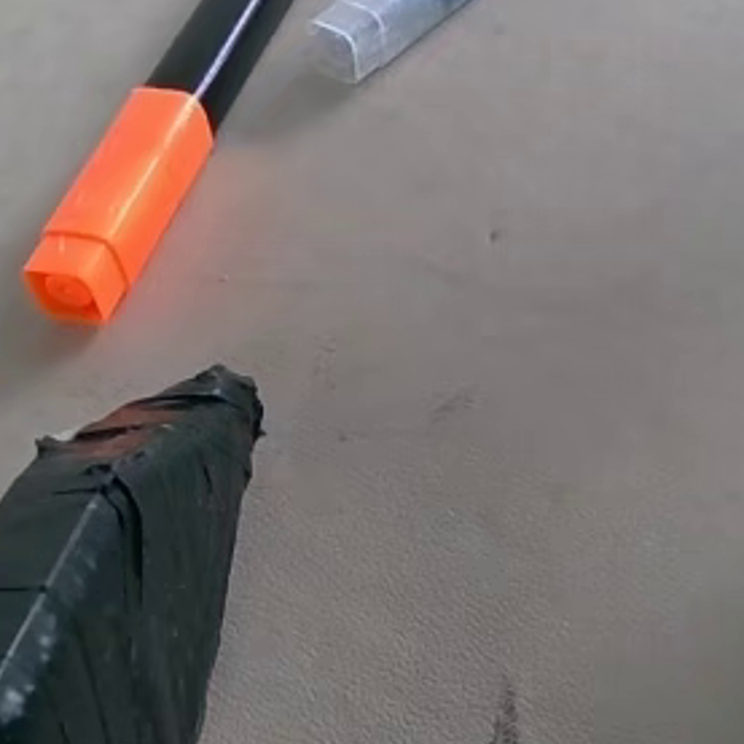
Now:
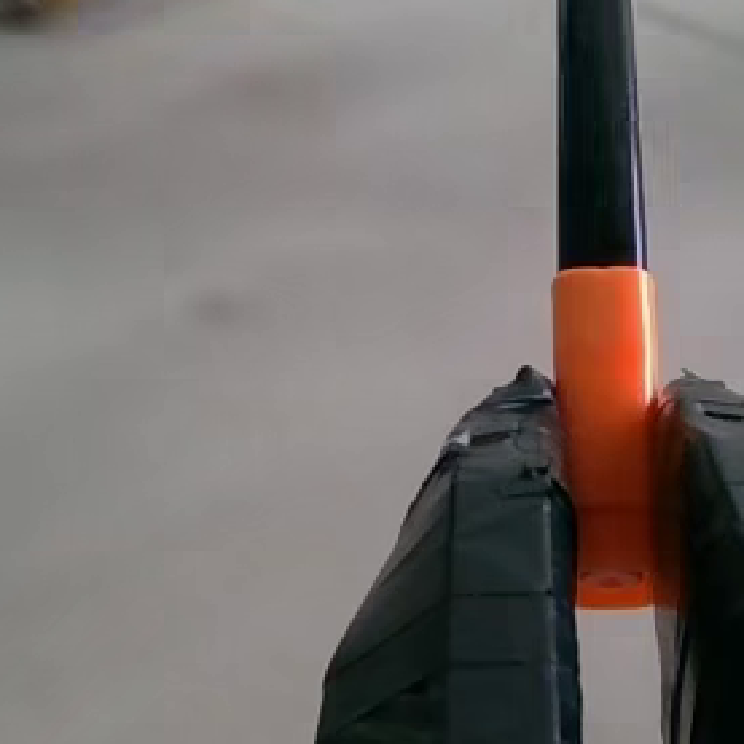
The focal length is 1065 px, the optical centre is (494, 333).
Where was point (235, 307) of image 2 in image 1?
out of view
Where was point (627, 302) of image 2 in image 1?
moved
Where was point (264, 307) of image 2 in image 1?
out of view
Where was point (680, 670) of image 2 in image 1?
on the gripper
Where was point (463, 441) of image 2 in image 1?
on the gripper
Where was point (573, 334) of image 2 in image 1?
moved
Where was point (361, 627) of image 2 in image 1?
on the gripper
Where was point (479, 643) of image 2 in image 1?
on the gripper
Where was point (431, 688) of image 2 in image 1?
on the gripper
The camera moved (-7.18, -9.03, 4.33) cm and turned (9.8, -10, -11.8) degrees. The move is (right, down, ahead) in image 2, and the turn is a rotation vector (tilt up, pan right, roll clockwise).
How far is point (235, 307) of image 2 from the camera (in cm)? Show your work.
Match in image 1: out of view, so can't triangulate
Depth by eye ≈ 20.6 cm
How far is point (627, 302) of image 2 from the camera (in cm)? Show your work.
Match in image 1: it moved, so can't triangulate
Depth by eye ≈ 9.8 cm
